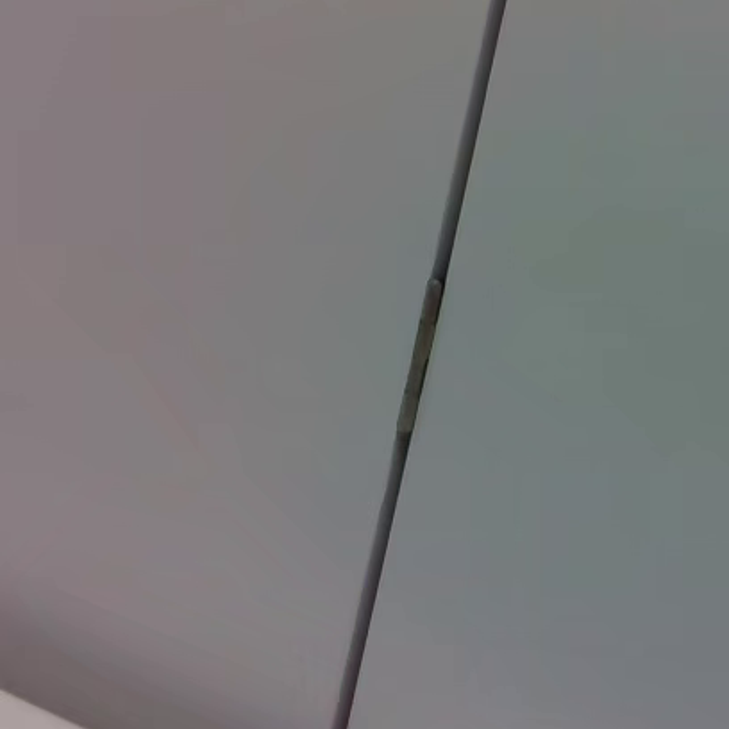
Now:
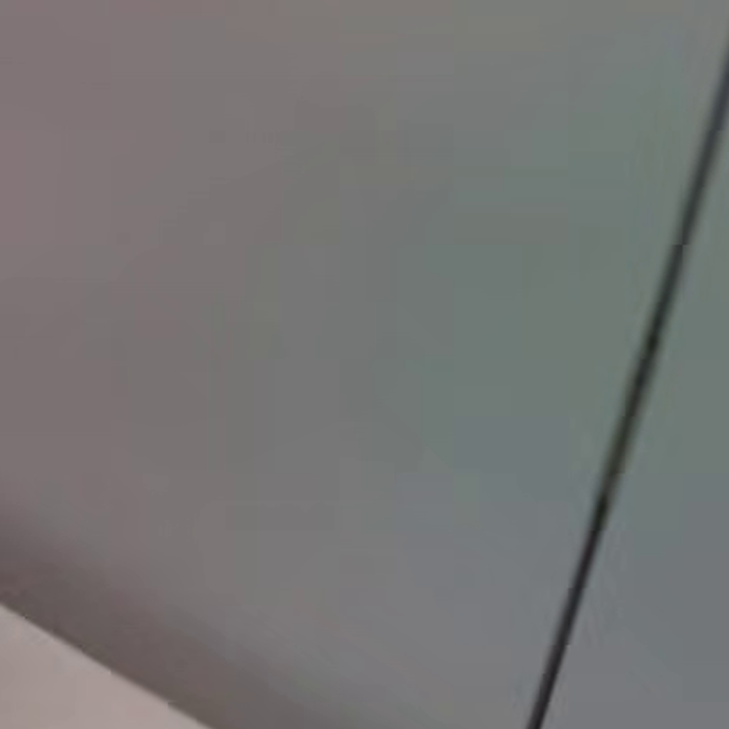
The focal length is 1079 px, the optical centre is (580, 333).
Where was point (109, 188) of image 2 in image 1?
out of view
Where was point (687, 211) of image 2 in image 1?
[467, 138]
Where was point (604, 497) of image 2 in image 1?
[410, 431]
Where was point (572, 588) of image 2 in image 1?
[385, 525]
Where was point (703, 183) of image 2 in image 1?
[480, 108]
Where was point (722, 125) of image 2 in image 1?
[494, 50]
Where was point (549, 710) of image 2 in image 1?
[370, 649]
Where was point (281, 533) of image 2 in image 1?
[94, 497]
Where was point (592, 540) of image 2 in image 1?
[401, 475]
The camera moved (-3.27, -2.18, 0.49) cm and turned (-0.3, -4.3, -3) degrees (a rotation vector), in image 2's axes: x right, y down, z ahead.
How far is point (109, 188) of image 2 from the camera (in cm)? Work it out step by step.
Same point in image 1: out of view, so can't triangulate
Estimated depth ≈ 34.8 cm
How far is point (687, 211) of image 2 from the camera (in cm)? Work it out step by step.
Same point in image 1: (467, 138)
Lens distortion: small
Without the rotation = (467, 138) rotated by (0.3, 4.3, 3) degrees = (559, 130)
Parallax in x = 559 − 687 = -128 px
Pixels from centre = 559 − 580 = -21 px
Depth = (focal length × move right − pixels from centre × move ahead) ÷ parallax = (1079 × (-3.27) − (-21) × 0.49) ÷ (-128) = (-3528.33 − (-10.29)) ÷ (-128) = -3518.04 ÷ (-128) = 27.5 cm
